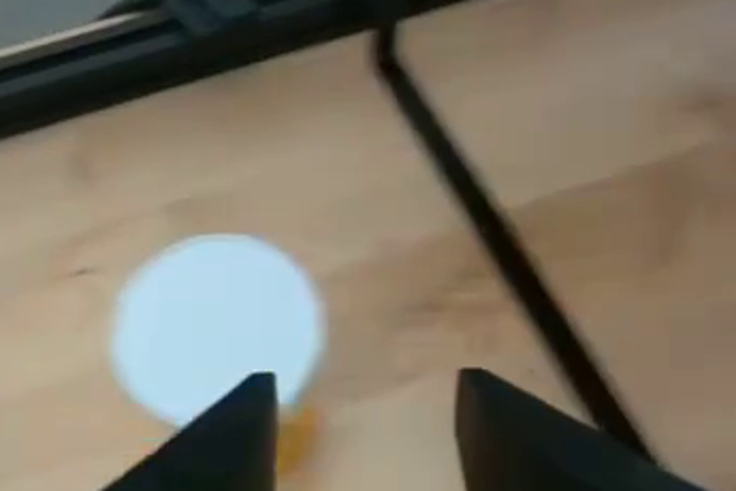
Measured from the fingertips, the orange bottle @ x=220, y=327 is 2.0 inches away.
